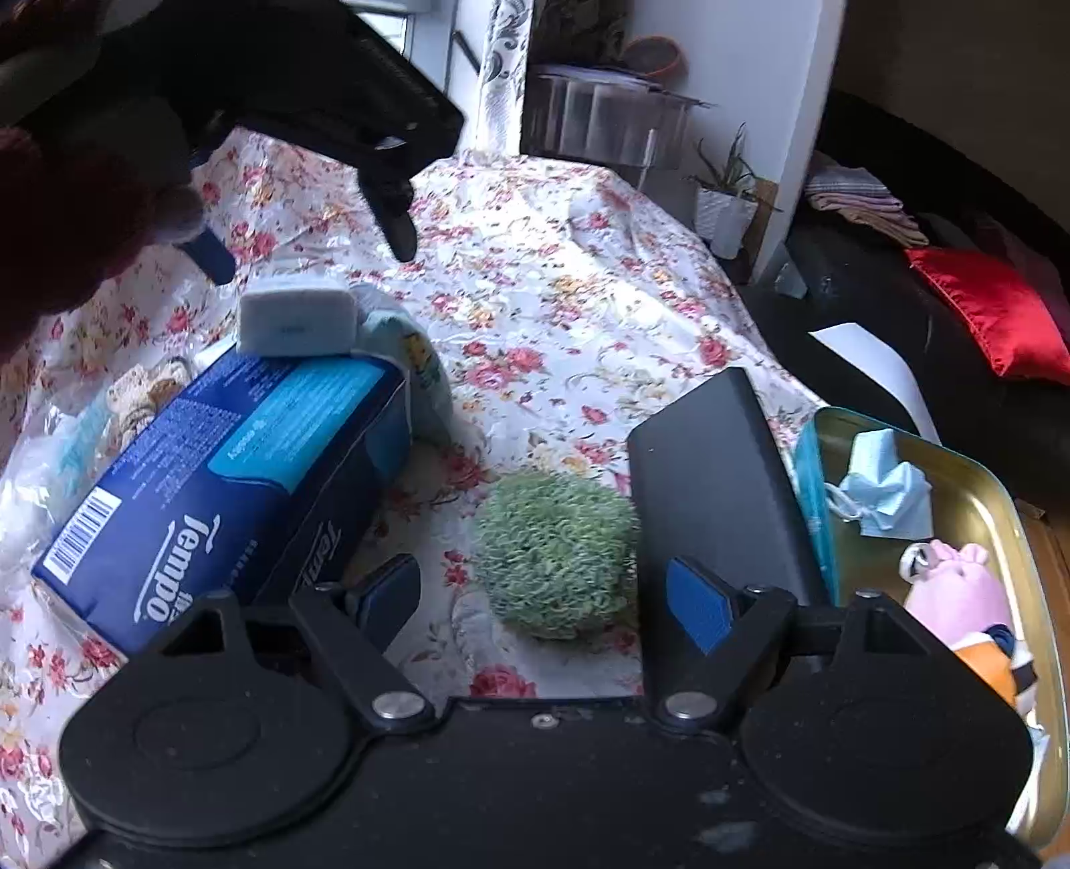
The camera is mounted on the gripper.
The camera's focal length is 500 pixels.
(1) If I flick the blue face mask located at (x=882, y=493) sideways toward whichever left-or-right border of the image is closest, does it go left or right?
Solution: right
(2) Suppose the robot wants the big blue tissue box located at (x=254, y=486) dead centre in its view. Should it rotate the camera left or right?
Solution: left
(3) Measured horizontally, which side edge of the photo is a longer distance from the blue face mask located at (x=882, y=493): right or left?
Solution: left
